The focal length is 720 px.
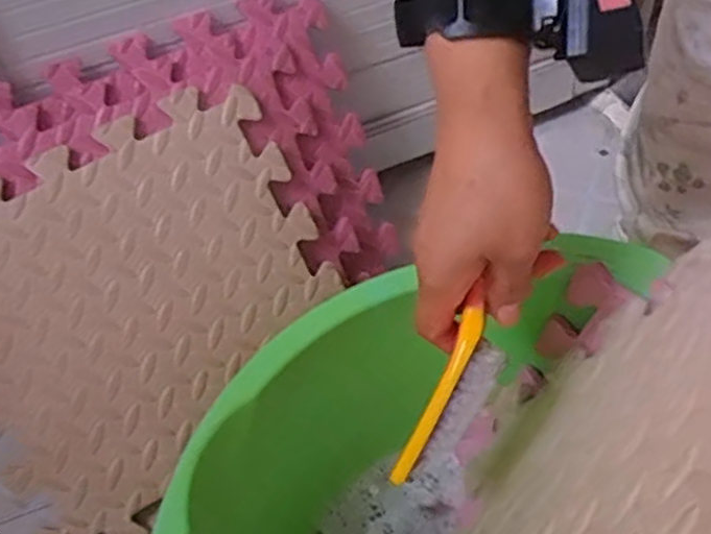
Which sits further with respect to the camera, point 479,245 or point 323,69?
point 323,69

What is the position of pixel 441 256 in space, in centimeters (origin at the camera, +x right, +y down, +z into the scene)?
(3.9, -0.5, 33.4)

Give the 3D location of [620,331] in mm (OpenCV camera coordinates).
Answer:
(143, 35, 394)

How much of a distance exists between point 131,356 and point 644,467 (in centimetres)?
38.9

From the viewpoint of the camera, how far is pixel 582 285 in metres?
0.423

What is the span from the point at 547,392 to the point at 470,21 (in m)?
0.235

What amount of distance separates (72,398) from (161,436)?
74mm

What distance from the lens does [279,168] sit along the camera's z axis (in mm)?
590

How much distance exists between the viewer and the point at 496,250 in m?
0.327

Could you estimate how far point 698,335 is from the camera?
1.073ft

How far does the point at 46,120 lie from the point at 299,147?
0.662 ft

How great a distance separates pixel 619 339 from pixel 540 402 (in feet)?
0.237

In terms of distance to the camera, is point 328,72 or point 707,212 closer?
point 707,212

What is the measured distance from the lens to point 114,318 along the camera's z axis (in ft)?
1.828

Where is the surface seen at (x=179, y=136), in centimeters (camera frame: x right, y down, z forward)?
(-14.0, -10.4, 56.5)

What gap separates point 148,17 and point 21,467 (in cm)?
36.6

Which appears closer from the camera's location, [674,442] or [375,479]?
[674,442]

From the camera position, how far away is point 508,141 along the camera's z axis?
12.14 inches

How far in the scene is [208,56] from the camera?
57.9 centimetres

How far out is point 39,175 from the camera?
1.775 feet

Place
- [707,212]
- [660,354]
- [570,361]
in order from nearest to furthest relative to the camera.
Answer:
[660,354], [570,361], [707,212]

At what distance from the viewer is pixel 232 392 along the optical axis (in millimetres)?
398

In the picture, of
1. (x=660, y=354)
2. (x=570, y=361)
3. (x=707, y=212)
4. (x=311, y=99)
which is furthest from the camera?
(x=311, y=99)
